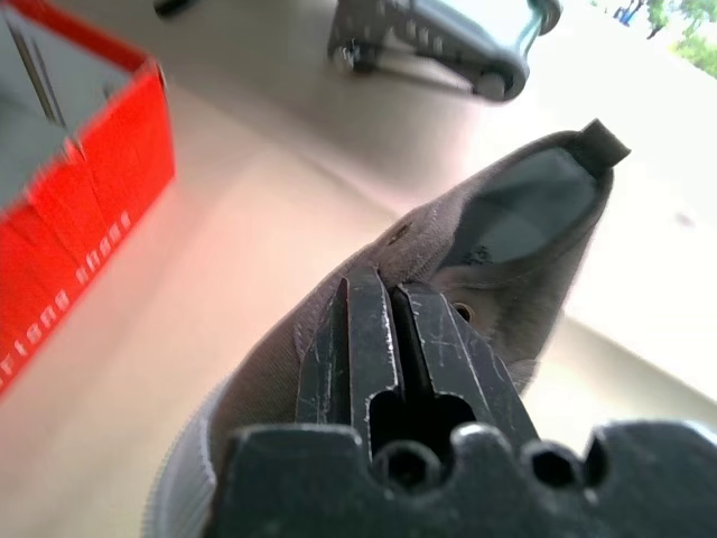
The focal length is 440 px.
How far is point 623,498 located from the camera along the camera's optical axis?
0.05m

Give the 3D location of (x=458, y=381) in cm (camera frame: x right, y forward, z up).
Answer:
(1.5, 6.3, -1.6)

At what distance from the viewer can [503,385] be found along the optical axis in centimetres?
6.5

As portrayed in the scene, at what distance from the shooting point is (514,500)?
52 millimetres

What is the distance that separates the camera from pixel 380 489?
5.3cm

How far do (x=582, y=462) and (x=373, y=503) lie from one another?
0.03m

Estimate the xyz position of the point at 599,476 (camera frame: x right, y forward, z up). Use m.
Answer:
(0.031, 0.055, -0.026)

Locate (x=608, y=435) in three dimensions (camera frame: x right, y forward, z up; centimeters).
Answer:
(3.4, 5.8, -2.2)

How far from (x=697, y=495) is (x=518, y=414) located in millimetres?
21

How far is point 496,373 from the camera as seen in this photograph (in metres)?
0.07

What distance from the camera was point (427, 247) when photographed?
0.348ft

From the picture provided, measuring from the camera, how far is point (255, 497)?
0.05 metres

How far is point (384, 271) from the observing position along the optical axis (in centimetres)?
10.0

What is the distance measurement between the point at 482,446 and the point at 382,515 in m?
0.02

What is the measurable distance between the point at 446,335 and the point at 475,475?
0.074ft

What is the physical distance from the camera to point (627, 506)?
50 mm
